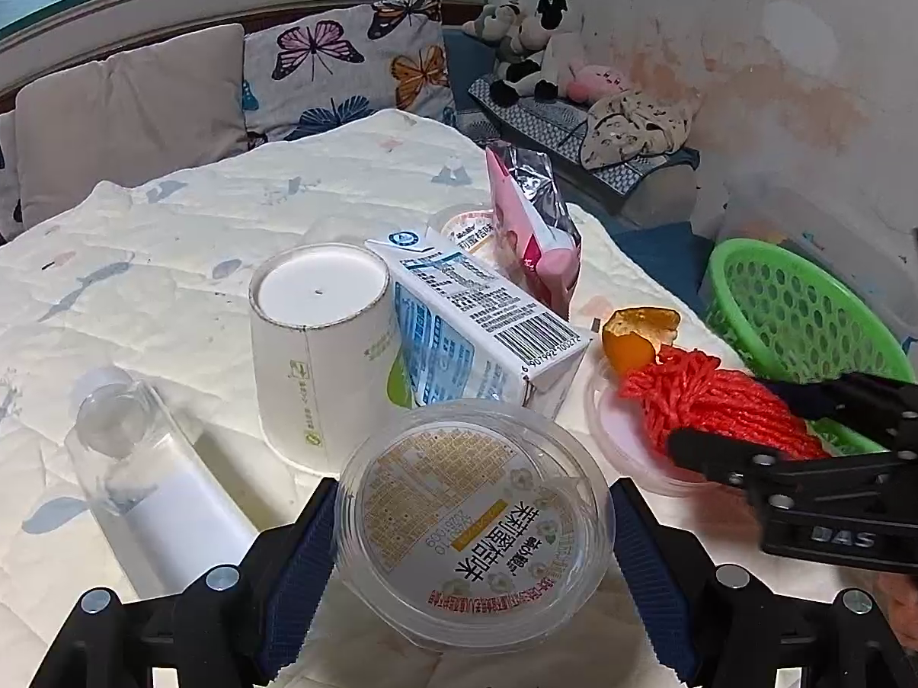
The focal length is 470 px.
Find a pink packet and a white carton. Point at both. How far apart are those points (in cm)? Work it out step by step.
Pink packet: pixel (535, 227), depth ≈ 21.3 cm
White carton: pixel (476, 337), depth ≈ 17.2 cm
Difference across the image ≈ 6.2 cm
Depth difference = 21.3 - 17.2 = 4.1 cm
Straight-line distance = √(difference across the image² + depth difference²) = √(6.2² + 4.1²) = 7.4 cm
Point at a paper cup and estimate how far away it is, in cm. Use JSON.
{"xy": [324, 327], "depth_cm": 14.5}
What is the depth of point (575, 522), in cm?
11.1
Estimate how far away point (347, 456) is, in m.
0.19
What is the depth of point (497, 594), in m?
0.10
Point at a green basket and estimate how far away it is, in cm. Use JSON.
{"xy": [794, 324], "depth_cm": 44.7}
